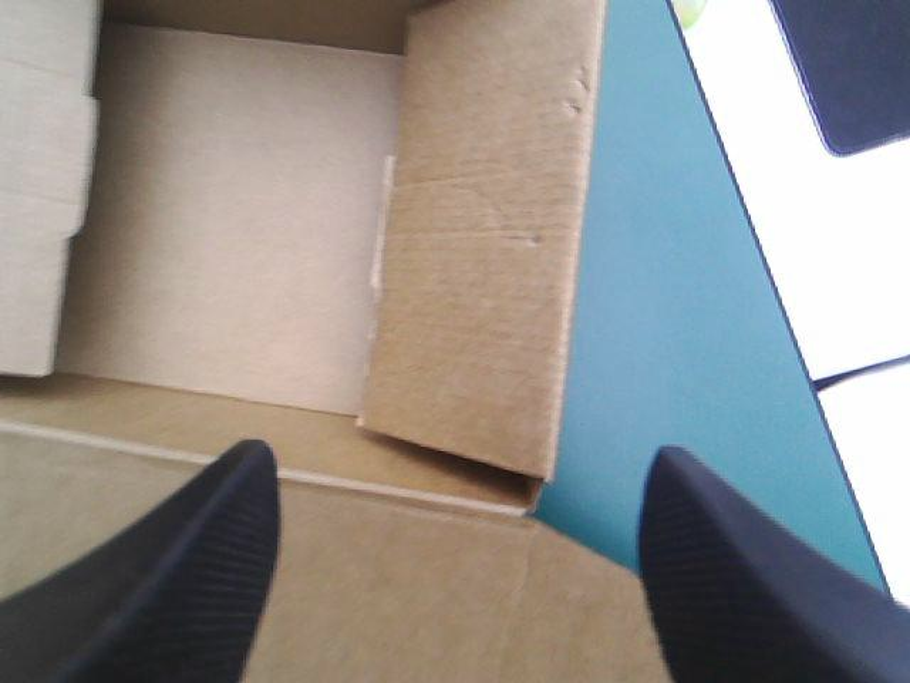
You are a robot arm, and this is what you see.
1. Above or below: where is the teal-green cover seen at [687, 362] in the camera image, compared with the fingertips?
Above.
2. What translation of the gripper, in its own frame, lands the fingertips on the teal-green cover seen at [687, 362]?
10.9 centimetres right, 6.8 centimetres down, 19.9 centimetres forward.
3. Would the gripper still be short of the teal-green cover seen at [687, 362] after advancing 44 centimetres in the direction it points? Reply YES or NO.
NO.
